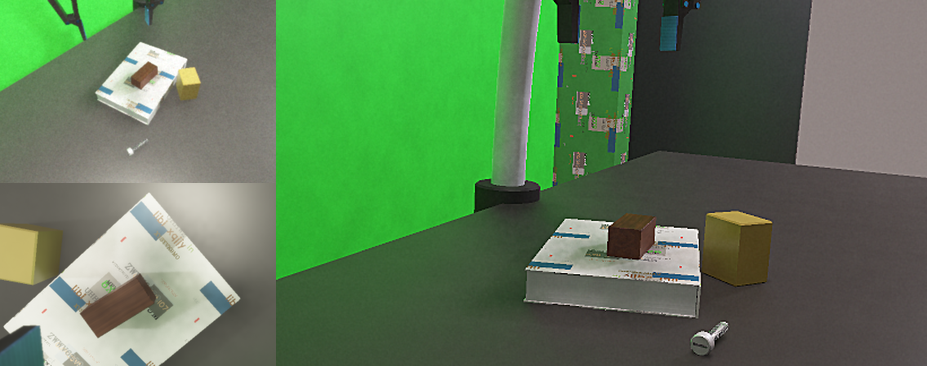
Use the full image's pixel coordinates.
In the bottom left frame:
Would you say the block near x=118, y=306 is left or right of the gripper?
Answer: The answer is left.
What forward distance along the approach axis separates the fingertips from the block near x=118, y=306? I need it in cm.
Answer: Still 15.3 cm.
